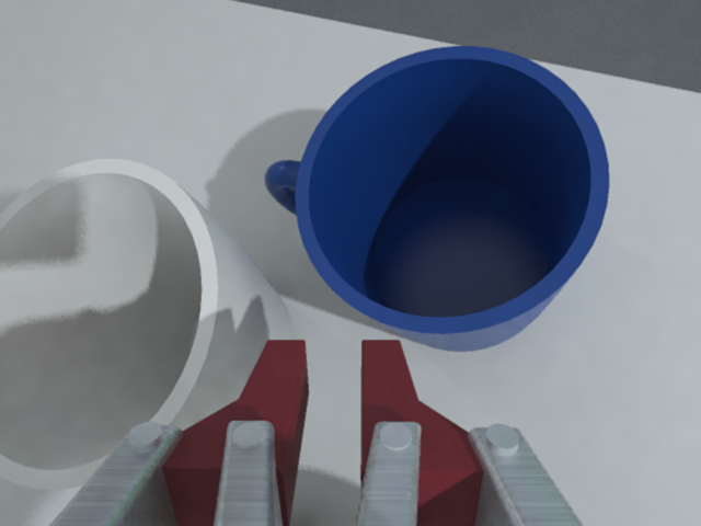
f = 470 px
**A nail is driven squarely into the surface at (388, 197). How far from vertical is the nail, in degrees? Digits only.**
88

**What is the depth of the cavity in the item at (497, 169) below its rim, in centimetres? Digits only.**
8.5

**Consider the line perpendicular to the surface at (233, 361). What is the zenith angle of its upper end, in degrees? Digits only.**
82

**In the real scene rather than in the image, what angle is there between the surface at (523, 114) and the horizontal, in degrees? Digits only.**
90

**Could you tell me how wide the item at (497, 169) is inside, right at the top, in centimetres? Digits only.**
8.1

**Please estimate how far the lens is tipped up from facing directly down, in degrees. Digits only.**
21

